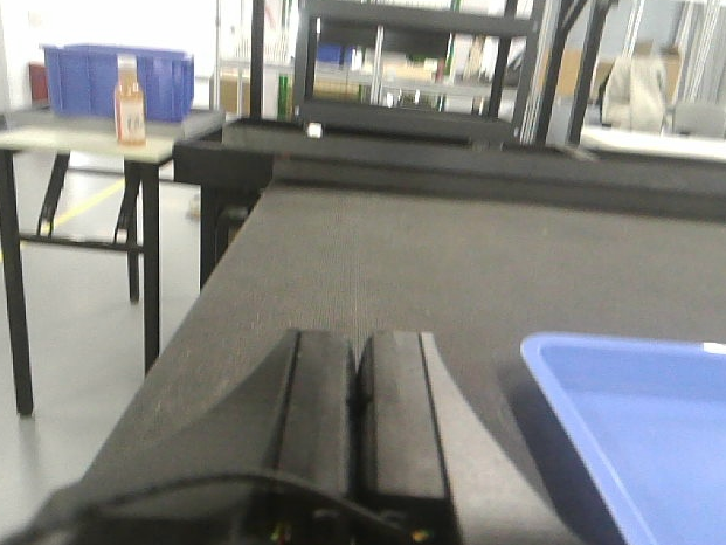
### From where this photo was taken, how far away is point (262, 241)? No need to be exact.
68 cm

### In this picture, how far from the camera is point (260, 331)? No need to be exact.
46 cm

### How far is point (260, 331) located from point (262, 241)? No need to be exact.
24 cm

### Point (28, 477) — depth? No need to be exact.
127 cm

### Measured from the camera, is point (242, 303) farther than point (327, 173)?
no

